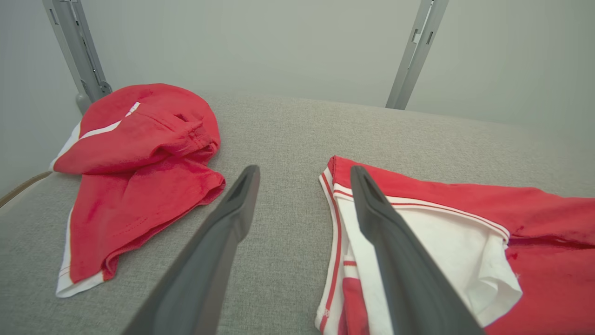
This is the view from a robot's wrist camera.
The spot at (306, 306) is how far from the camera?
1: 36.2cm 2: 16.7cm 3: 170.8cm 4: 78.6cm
2
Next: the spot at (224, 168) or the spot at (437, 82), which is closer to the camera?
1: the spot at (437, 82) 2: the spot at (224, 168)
2
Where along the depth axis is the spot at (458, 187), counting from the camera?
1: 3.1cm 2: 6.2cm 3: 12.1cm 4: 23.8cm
4
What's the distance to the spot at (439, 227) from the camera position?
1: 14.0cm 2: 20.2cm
2
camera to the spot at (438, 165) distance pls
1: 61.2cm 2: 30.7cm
2
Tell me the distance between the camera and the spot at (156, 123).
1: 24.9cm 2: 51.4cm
1
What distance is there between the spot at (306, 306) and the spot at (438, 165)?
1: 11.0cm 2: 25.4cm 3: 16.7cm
2
